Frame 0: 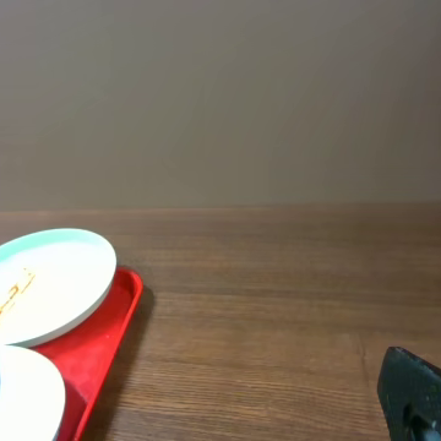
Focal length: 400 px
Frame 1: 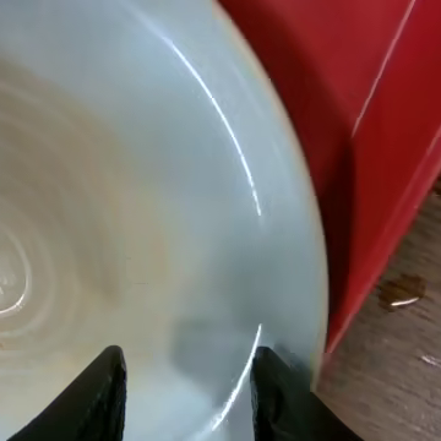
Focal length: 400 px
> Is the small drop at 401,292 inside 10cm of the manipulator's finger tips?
Yes
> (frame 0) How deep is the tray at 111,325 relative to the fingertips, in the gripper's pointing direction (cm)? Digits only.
24.2
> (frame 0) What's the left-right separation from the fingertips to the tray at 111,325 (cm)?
7.8 left
